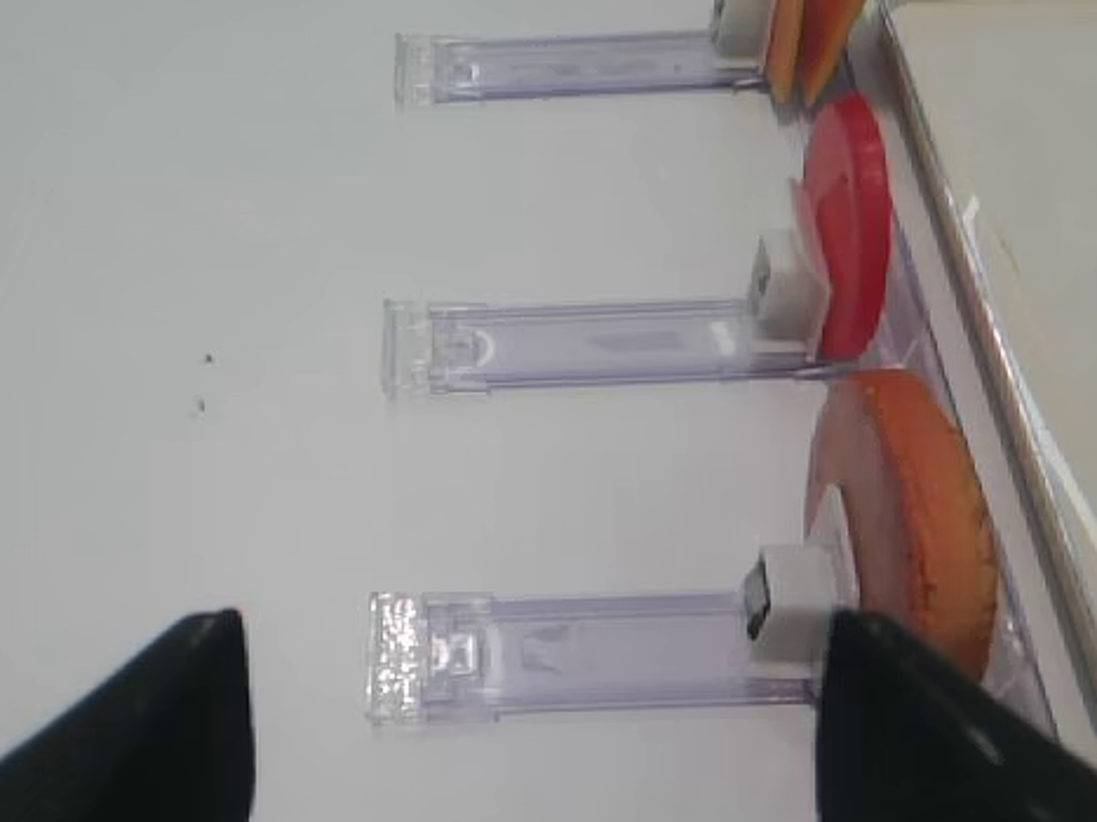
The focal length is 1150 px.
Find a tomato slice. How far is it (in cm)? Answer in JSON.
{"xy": [844, 182], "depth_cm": 34.8}
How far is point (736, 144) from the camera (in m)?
0.46
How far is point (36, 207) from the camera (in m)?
0.45
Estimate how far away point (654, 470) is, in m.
0.37
